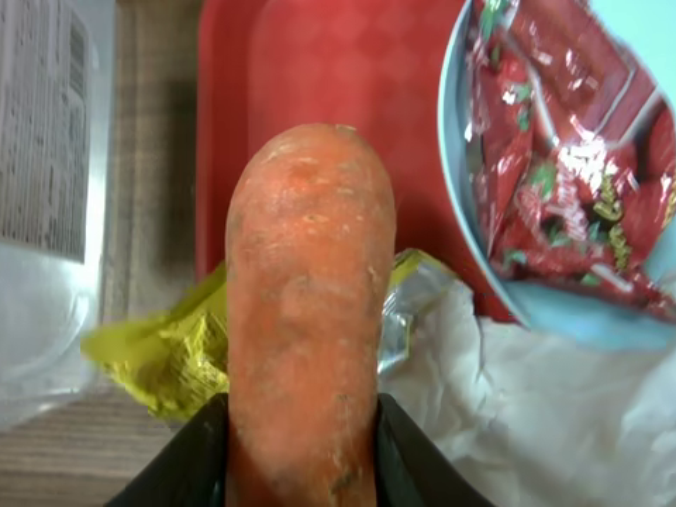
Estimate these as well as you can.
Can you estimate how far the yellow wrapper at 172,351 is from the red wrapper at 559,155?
12.4 centimetres.
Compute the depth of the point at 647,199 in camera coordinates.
13.6 centimetres.
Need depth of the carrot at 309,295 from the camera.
8.5 centimetres.
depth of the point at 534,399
13.4 centimetres.
